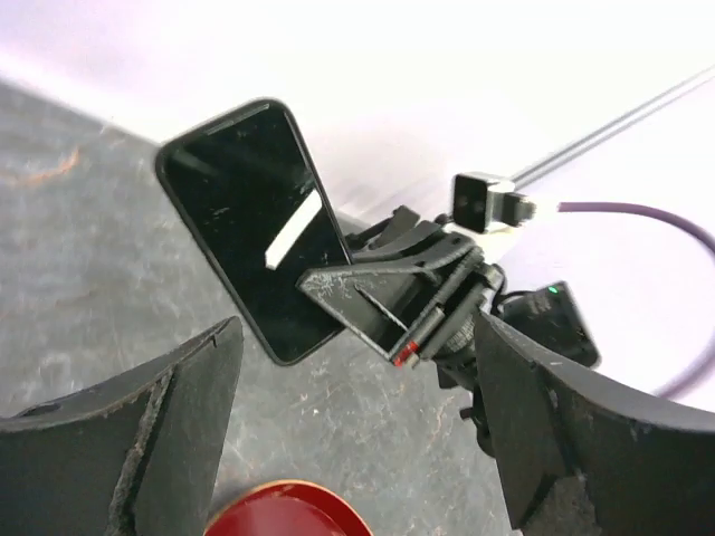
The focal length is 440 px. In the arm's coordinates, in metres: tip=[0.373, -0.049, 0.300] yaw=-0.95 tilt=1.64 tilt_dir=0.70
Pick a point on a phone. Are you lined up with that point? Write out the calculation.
Phone: at (239, 179)
Going straight down, the gripper lands at: (25, 510)
Offset right in the image ≈ -0.037 m (measured in the arm's xy plane; from this camera angle, the point appears right of the landing spot)
Offset up in the image ≈ 0.096 m
Image right, in the arm's axes = (cos(yaw), sin(yaw)) = (cos(-0.95), sin(-0.95)) = (0.582, -0.813)
Image up, in the arm's axes = (-sin(yaw), cos(yaw)) = (0.813, 0.582)
Move = offset right × image right + offset up × image up = -0.037 × (0.582, -0.813) + 0.096 × (0.813, 0.582) = (0.057, 0.086) m
Goal = tip + move = (0.373, -0.049) + (0.057, 0.086) = (0.430, 0.037) m
Distance to move = √(0.057² + 0.086²) = 0.103 m
Lined up (within 0.02 m)? 0.103 ≥ 0.02, so no
